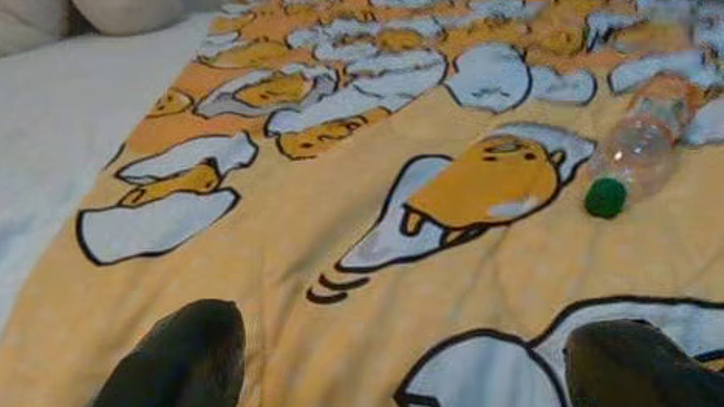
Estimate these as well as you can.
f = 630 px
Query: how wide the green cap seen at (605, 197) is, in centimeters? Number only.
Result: 3
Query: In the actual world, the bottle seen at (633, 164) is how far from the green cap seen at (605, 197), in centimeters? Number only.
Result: 7
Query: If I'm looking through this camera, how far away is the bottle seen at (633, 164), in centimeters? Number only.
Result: 52
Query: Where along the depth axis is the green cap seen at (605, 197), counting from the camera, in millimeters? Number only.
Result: 472
